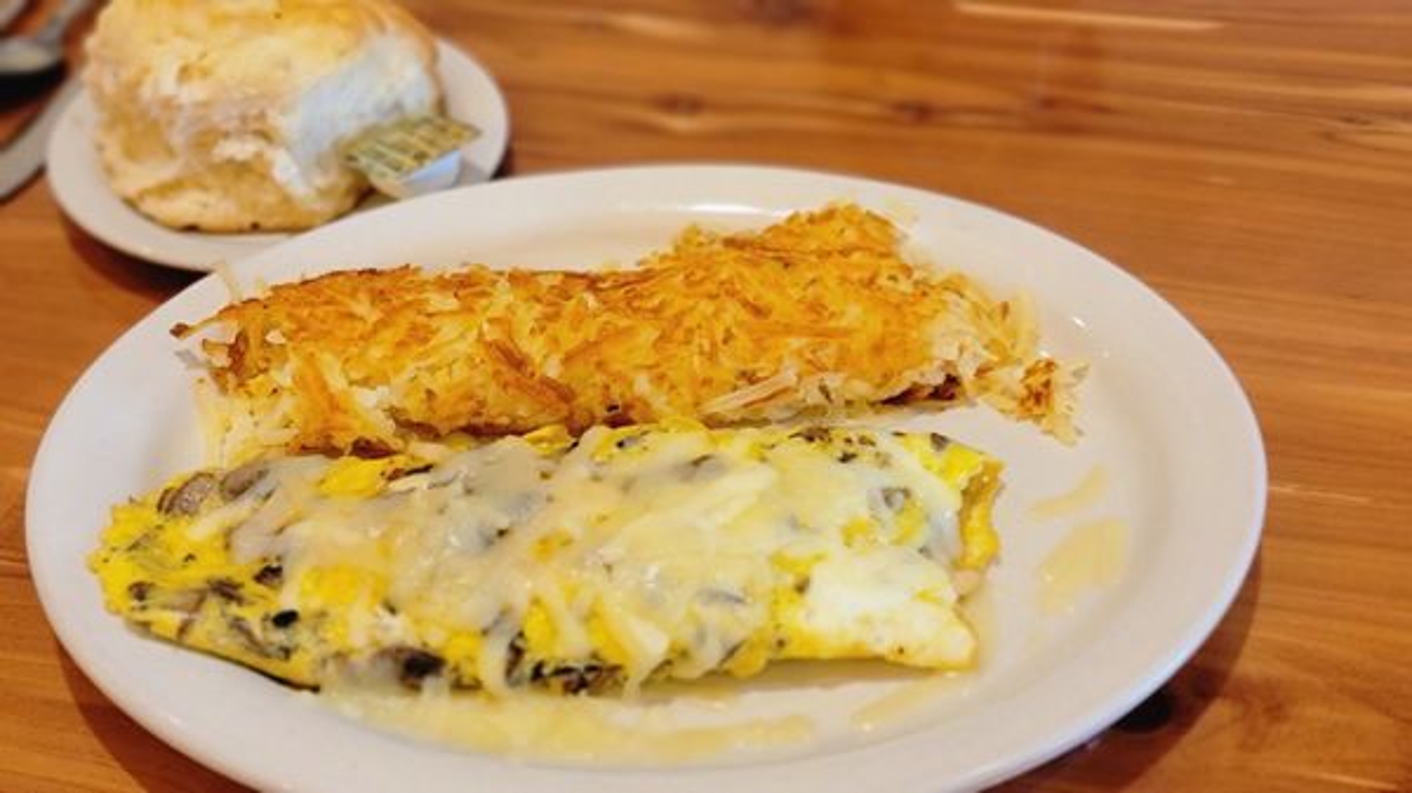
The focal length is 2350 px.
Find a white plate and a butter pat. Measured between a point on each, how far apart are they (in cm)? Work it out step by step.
White plate: at (227, 248), depth ~ 70.0 cm
Butter pat: at (410, 154), depth ~ 70.8 cm
Gap in the image plane ~ 6.1 cm
Depth gap = 70.8 - 70.0 = 0.8 cm
Distance = sqrt(gap in the image plane**2 + depth gap**2) = sqrt(6.1**2 + 0.8**2) = 6.2 cm
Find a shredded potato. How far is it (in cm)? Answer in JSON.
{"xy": [624, 340], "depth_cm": 61.4}
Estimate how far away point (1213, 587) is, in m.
0.542
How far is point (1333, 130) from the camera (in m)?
0.743
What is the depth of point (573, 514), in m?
0.552
